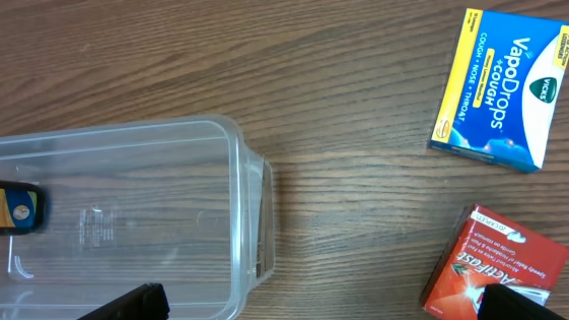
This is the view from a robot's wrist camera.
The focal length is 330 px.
Does the container at (155, 186) come after or before the image centre in a right-to-left scan?
after
Which side, left or right, should the arm veer to avoid clipping the red ActiFast box at (496, 253)?
left
